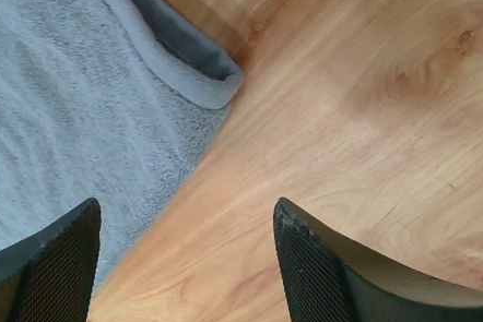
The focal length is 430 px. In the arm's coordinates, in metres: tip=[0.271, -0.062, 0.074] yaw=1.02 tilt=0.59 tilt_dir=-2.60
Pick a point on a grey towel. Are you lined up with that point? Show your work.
Grey towel: at (80, 92)
Going straight down, the gripper lands at: (258, 129)
Gap right in the picture ≈ -0.099 m
Gap up in the picture ≈ -0.002 m
Picture right, in the arm's axes = (cos(yaw), sin(yaw)) = (cos(1.02), sin(1.02)) = (0.523, 0.852)
Picture up, in the arm's axes = (-sin(yaw), cos(yaw)) = (-0.852, 0.523)
Move = gap right × picture right + gap up × picture up = -0.099 × (0.523, 0.852) + (-0.002) × (-0.852, 0.523) = (-0.050, -0.085) m
Target = tip + move = (0.271, -0.062) + (-0.050, -0.085) = (0.221, -0.147) m
Distance to move = √((-0.050)² + (-0.085)²) = 0.099 m
Lined up (within 0.02 m)? 0.099 ≥ 0.02, so no
